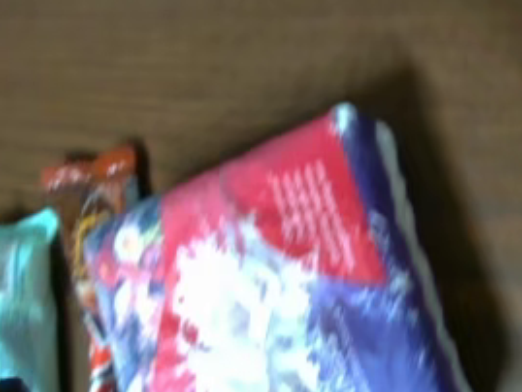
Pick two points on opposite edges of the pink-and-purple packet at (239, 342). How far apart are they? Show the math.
Actual size ~ 12.0 cm
Endpoints: (120, 377), (433, 287)
Size in pixels = sqrt((433 - 120)**2 + (377 - 287)**2) = 326 px
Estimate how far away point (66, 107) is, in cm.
32.1
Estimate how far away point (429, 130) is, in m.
0.261
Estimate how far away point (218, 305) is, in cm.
22.0
